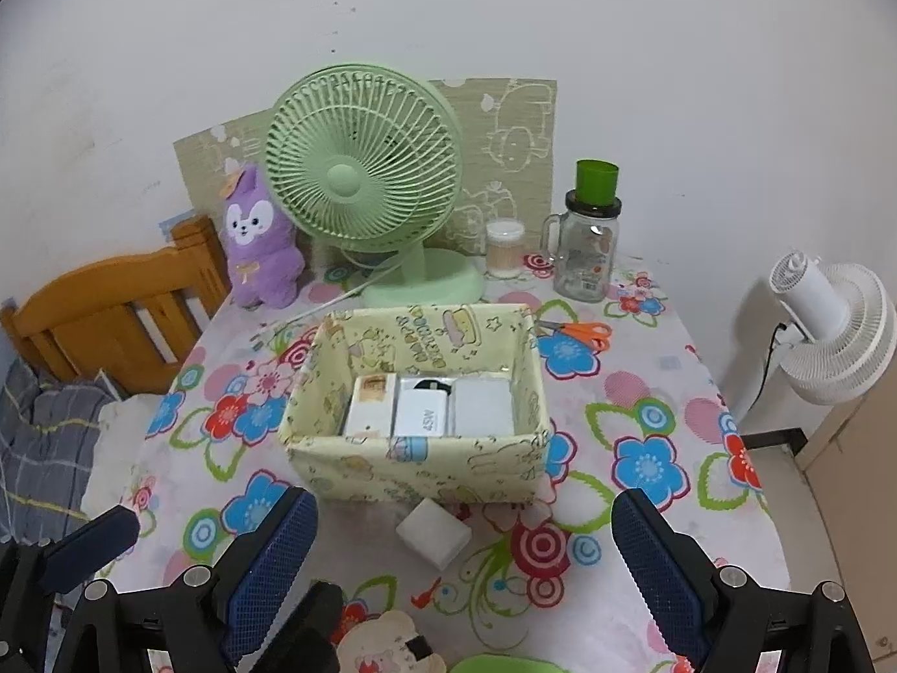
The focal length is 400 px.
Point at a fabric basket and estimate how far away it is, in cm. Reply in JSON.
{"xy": [414, 465], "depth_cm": 27.7}
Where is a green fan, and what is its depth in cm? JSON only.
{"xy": [362, 182], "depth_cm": 32.8}
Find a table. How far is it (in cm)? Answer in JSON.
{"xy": [742, 532], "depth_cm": 28.5}
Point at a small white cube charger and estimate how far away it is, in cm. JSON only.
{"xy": [432, 533], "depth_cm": 29.2}
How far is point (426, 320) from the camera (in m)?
0.373
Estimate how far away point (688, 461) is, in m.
0.345
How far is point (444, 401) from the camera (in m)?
0.375
